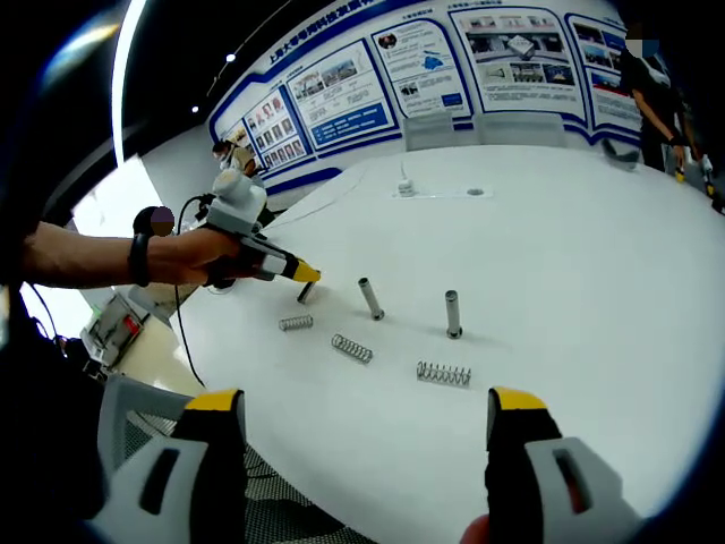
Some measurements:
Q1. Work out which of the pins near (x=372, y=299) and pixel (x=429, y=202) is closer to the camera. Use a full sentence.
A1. In this photo, of the pins near (x=372, y=299) and pixel (x=429, y=202), the one closer to the camera is the pins near (x=372, y=299).

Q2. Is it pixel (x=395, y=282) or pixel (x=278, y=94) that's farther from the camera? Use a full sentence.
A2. Comparing pixel (x=278, y=94) and pixel (x=395, y=282), the more distant object is pixel (x=278, y=94).

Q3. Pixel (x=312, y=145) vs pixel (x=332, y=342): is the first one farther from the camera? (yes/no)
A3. yes

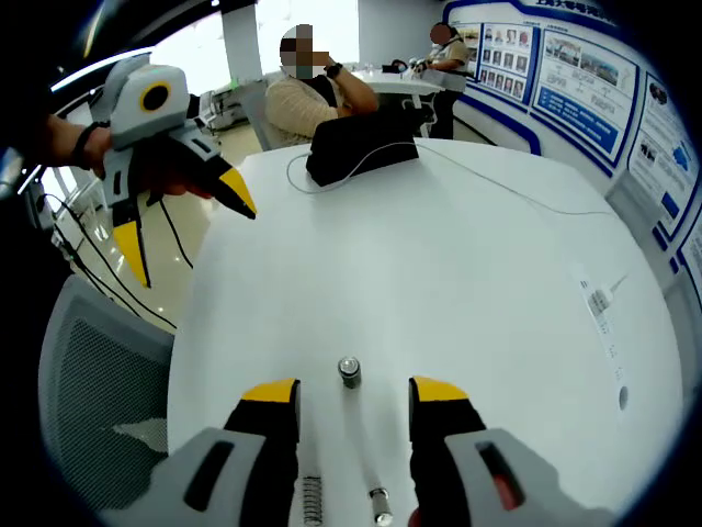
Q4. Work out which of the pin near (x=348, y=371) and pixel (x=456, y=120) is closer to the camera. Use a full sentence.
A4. In this photo, of the pin near (x=348, y=371) and pixel (x=456, y=120), the one closer to the camera is the pin near (x=348, y=371).

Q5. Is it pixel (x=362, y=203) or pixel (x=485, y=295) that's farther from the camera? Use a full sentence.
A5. Comparing pixel (x=485, y=295) and pixel (x=362, y=203), the more distant object is pixel (x=362, y=203).

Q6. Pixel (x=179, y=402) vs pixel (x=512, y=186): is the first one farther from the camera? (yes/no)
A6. no

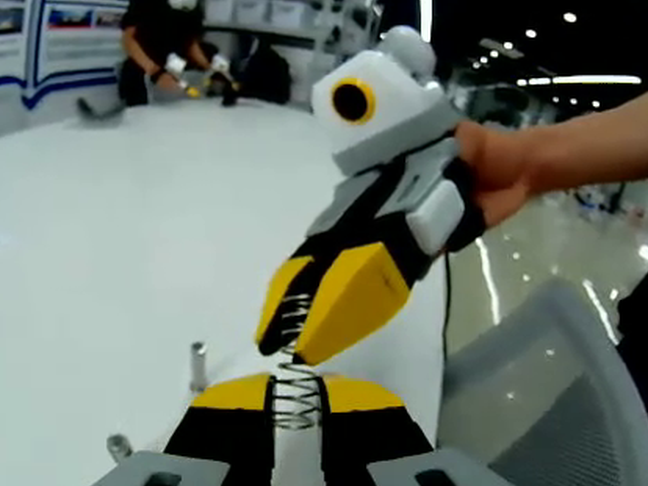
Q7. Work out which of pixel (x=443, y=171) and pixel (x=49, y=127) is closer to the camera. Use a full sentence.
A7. In this photo, of pixel (x=443, y=171) and pixel (x=49, y=127), the one closer to the camera is pixel (x=443, y=171).

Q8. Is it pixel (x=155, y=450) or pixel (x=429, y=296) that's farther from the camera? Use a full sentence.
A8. Comparing pixel (x=429, y=296) and pixel (x=155, y=450), the more distant object is pixel (x=429, y=296).

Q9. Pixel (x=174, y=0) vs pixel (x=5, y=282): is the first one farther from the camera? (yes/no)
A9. yes

